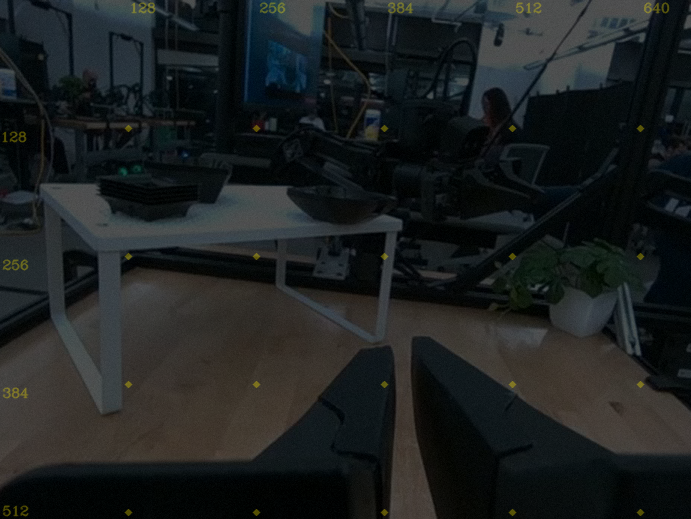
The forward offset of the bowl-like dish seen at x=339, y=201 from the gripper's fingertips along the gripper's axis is 39 cm.
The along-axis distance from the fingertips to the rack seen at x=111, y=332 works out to 24 cm.
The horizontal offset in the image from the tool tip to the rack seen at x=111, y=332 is 20 cm left.
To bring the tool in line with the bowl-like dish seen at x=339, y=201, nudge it left.
